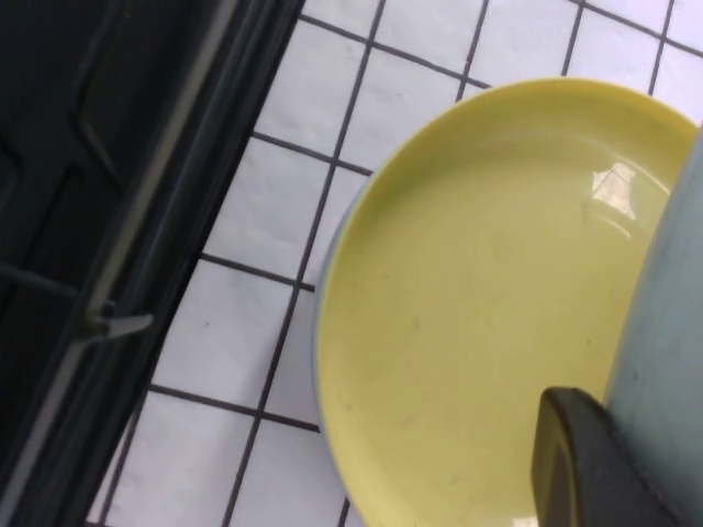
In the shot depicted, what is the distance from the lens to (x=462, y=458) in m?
0.23

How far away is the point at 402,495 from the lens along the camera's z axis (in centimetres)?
22.2

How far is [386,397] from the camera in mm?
225

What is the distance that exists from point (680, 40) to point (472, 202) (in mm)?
139

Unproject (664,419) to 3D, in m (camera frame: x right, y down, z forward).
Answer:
(0.039, 0.019, 0.085)

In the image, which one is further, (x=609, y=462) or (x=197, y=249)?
(x=197, y=249)

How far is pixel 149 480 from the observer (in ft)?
0.73

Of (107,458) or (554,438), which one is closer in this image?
(554,438)

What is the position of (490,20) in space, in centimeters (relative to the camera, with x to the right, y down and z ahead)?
(5.6, -10.2, 27.5)

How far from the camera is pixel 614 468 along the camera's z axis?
8.5cm

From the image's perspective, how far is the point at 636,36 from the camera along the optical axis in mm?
290

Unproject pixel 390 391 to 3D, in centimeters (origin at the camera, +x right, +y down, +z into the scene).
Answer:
(1.2, 4.1, 22.5)

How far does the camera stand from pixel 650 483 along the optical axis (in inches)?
3.24

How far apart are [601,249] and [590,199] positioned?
19mm

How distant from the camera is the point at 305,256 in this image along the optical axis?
244 millimetres

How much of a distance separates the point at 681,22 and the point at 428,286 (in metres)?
0.18

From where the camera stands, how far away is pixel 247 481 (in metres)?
0.23

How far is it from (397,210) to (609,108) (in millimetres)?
85

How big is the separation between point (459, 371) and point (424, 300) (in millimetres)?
28

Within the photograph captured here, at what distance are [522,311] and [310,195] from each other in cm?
8.8
